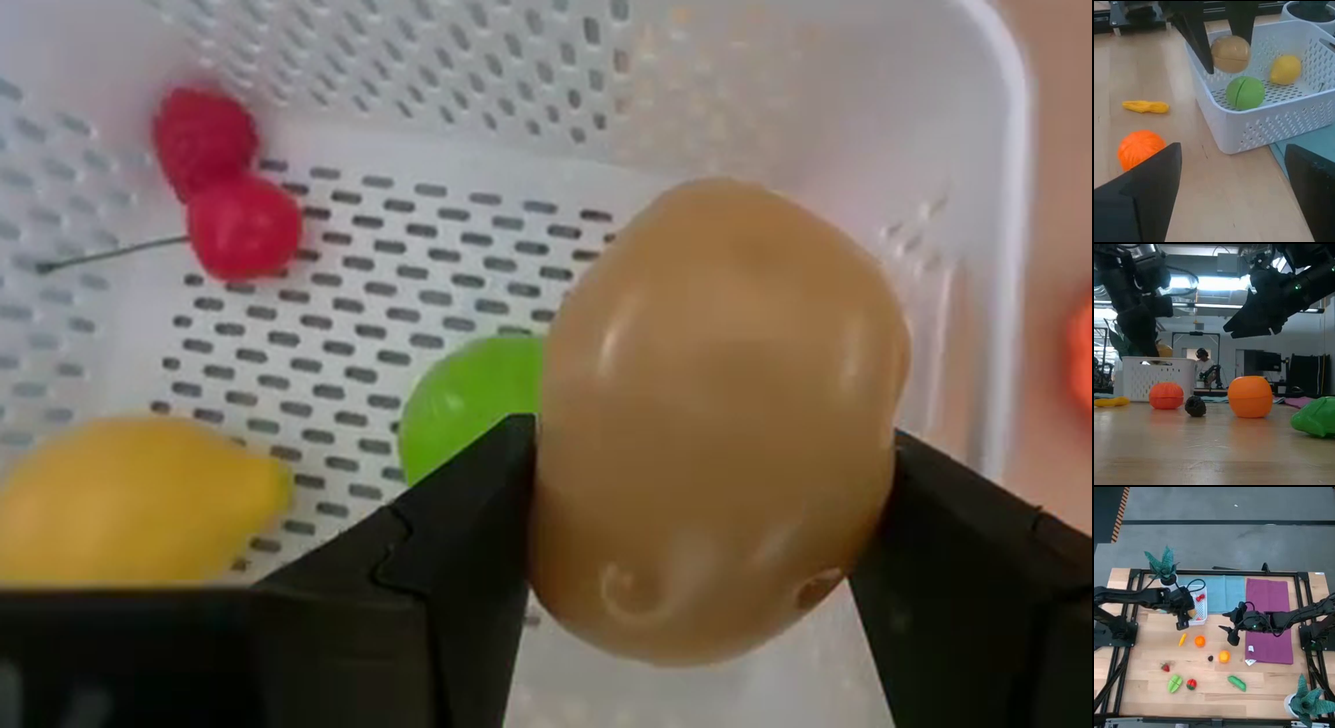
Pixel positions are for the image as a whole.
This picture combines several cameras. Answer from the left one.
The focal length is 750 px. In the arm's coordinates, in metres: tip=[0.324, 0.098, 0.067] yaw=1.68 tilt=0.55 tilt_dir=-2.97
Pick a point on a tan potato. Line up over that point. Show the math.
Tan potato: at (714, 423)
Spot straight below the gripper: (692, 449)
Error right in the image ≈ 0.000 m
Error up in the image ≈ 0.001 m
Image right, in the arm's axes = (cos(yaw), sin(yaw)) = (cos(1.68), sin(1.68)) = (-0.109, 0.994)
Image up, in the arm's axes = (-sin(yaw), cos(yaw)) = (-0.994, -0.109)
Move = error right × image right + error up × image up = 0.000 × (-0.109, 0.994) + 0.001 × (-0.994, -0.109) = (-0.001, 0.000) m
Goal = tip + move = (0.324, 0.098) + (-0.001, 0.000) = (0.323, 0.098) m
Distance to move = √((-0.001)² + 0.000²) = 0.001 m
Lined up before moving (within 0.02 m)? 0.001 < 0.02, so yes
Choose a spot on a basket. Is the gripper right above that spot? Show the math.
Basket: at (965, 102)
Spot straight below the gripper: (692, 449)
Error right in the image ≈ 0.045 m
Error up in the image ≈ 0.054 m
Image right, in the arm's axes = (cos(yaw), sin(yaw)) = (cos(1.68), sin(1.68)) = (-0.109, 0.994)
Image up, in the arm's axes = (-sin(yaw), cos(yaw)) = (-0.994, -0.109)
Move = error right × image right + error up × image up = 0.045 × (-0.109, 0.994) + 0.054 × (-0.994, -0.109) = (-0.059, 0.039) m
Goal = tip + move = (0.324, 0.098) + (-0.059, 0.039) = (0.265, 0.137) m
Distance to move = √((-0.059)² + 0.039²) = 0.071 m
Lined up (within 0.02 m)? 0.071 ≥ 0.02, so no
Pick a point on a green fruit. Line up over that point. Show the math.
Green fruit: at (467, 399)
Spot straight below the gripper: (692, 449)
Error right in the image ≈ -0.041 m
Error up in the image ≈ 0.010 m
Image right, in the arm's axes = (cos(yaw), sin(yaw)) = (cos(1.68), sin(1.68)) = (-0.109, 0.994)
Image up, in the arm's axes = (-sin(yaw), cos(yaw)) = (-0.994, -0.109)
Move = error right × image right + error up × image up = -0.041 × (-0.109, 0.994) + 0.010 × (-0.994, -0.109) = (-0.005, -0.042) m
Goal = tip + move = (0.324, 0.098) + (-0.005, -0.042) = (0.319, 0.056) m
Distance to move = √((-0.005)² + (-0.042)²) = 0.042 m
Lined up before moving (within 0.02 m)? 0.042 ≥ 0.02, so no
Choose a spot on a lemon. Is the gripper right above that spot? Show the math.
Lemon: at (118, 501)
Spot straight below the gripper: (692, 449)
Error right in the image ≈ -0.110 m
Error up in the image ≈ -0.009 m
Image right, in the arm's axes = (cos(yaw), sin(yaw)) = (cos(1.68), sin(1.68)) = (-0.109, 0.994)
Image up, in the arm's axes = (-sin(yaw), cos(yaw)) = (-0.994, -0.109)
Move = error right × image right + error up × image up = -0.110 × (-0.109, 0.994) + (-0.009) × (-0.994, -0.109) = (0.021, -0.108) m
Goal = tip + move = (0.324, 0.098) + (0.021, -0.108) = (0.345, -0.010) m
Distance to move = √(0.021² + (-0.108)²) = 0.110 m
Lined up (within 0.02 m)? 0.110 ≥ 0.02, so no
